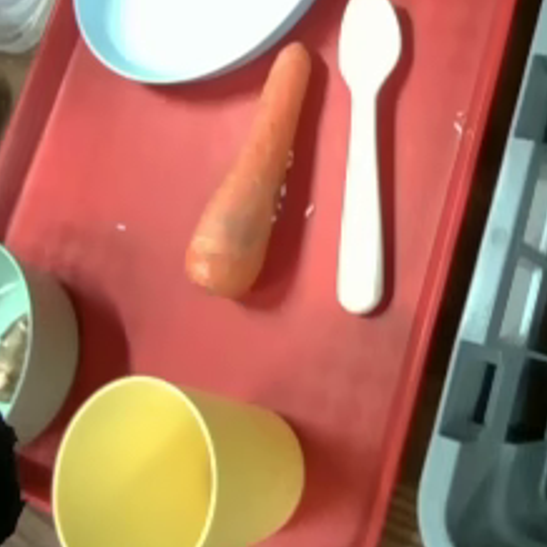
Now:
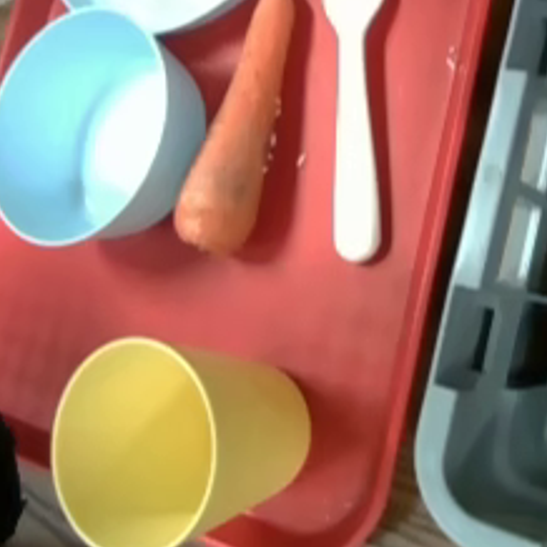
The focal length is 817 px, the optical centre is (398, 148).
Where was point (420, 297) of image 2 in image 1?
[418, 349]
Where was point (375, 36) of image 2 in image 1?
[387, 96]
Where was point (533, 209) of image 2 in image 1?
[534, 270]
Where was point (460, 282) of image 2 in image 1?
[466, 337]
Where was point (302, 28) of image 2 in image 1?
[317, 85]
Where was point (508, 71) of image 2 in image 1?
[516, 139]
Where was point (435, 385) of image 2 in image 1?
[439, 435]
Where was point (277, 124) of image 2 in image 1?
[288, 175]
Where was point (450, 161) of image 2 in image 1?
[454, 220]
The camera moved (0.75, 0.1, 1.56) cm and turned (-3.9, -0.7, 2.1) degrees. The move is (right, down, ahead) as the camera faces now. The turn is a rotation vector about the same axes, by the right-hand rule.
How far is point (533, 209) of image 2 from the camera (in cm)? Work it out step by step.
In image 1: (534, 270)
Lens distortion: small
Without the rotation = (534, 270) rotated by (3.9, 0.7, -2.1) degrees = (547, 209)
Parallax in x = 547 - 533 = 14 px
Pixels from centre = 547 - 398 = 149 px
Depth = (focal length * move right - pixels from centre * move ahead) / parallax = (817 * 0.75 - 149 * 1.56) / 14 = (612.75 - 232.44) / 14 = 380.31 / 14 = 27.2 cm
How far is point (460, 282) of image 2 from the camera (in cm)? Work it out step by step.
In image 1: (466, 337)
Lens distortion: small
Without the rotation = (466, 337) rotated by (3.9, 0.7, -2.1) degrees = (481, 277)
Parallax in x = 481 - 460 = 21 px
Pixels from centre = 481 - 398 = 83 px
Depth = (focal length * move right - pixels from centre * move ahead) / parallax = (817 * 0.75 - 83 * 1.56) / 21 = (612.75 - 129.48) / 21 = 483.27 / 21 = 23.0 cm
